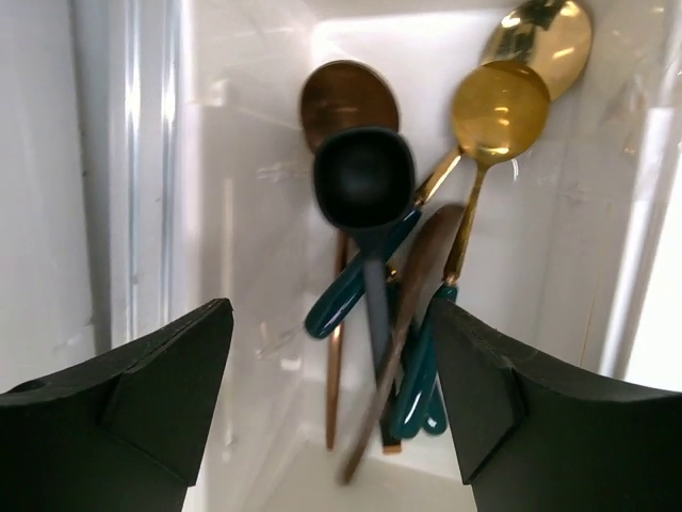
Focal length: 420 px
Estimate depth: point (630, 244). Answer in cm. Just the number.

10.2

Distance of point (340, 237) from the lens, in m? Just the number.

0.220

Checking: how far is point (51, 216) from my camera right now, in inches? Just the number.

13.0

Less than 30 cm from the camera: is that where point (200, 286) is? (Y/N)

Y

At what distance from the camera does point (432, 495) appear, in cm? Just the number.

22.4

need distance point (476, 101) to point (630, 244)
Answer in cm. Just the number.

9.9

